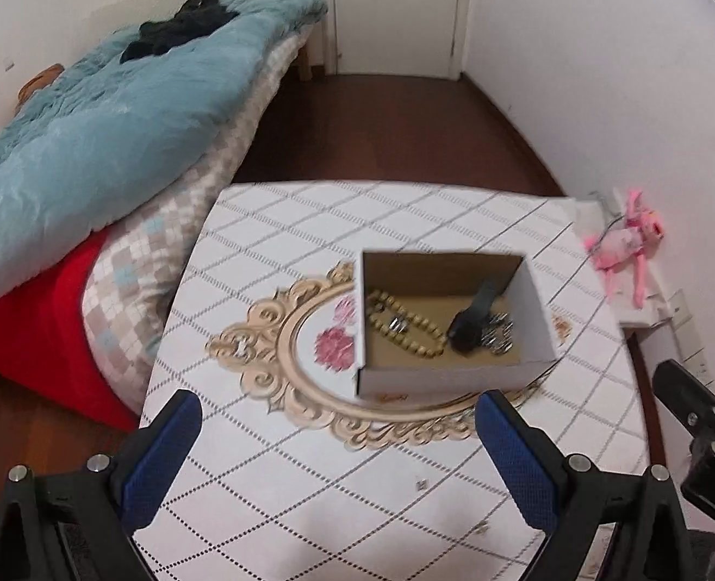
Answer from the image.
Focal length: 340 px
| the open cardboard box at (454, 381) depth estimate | 27.2 cm. |
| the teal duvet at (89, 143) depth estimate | 31.4 cm. |
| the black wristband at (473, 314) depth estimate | 30.2 cm. |
